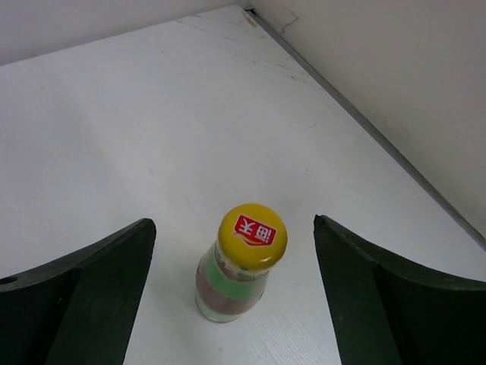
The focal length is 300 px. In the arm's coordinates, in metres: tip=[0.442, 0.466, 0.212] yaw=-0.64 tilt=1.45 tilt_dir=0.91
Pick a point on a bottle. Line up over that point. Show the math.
Bottle: at (231, 274)
Where the gripper would land: (234, 223)
Error right in the picture ≈ 0.001 m
Error up in the picture ≈ -0.020 m
Picture right, in the arm's axes = (cos(yaw), sin(yaw)) = (cos(-0.64), sin(-0.64)) = (0.802, -0.597)
Picture up, in the arm's axes = (-sin(yaw), cos(yaw)) = (0.597, 0.802)
Move = error right × picture right + error up × picture up = 0.001 × (0.802, -0.597) + (-0.020) × (0.597, 0.802) = (-0.011, -0.017) m
Goal = tip + move = (0.442, 0.466) + (-0.011, -0.017) = (0.431, 0.449) m
Length of the move = √((-0.011)² + (-0.017)²) = 0.02025 m
Already lined up (within 0.02 m)? 0.02025 ≥ 0.02, so no
